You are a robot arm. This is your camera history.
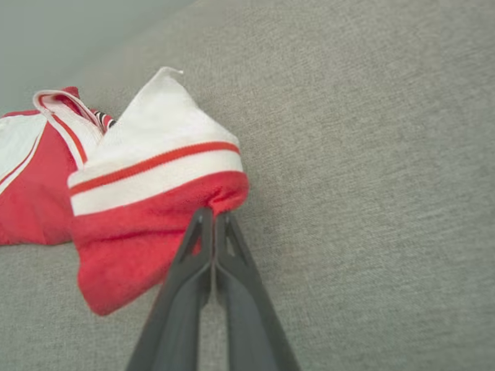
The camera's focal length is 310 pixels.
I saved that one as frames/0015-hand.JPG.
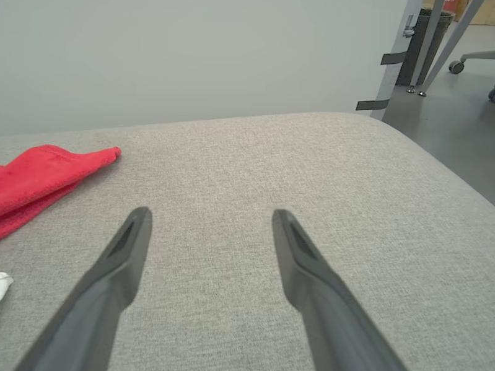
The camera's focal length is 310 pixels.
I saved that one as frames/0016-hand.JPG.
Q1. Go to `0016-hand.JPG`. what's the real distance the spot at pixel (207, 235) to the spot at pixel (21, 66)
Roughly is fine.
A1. It's about 45 cm.

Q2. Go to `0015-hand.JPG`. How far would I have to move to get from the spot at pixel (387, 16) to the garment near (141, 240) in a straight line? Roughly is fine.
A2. 19 cm or so.

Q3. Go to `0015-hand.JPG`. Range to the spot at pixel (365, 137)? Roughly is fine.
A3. The camera is 16 cm from the spot at pixel (365, 137).

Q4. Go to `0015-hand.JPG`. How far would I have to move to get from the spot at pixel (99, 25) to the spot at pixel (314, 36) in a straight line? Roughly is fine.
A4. It comes to 47 cm.

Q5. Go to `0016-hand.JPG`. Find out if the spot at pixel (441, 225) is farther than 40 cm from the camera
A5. No

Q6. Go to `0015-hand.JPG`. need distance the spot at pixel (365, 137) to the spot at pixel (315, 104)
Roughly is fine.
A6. Estimated: 4 cm.

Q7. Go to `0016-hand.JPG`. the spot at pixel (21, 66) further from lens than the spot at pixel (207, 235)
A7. Yes

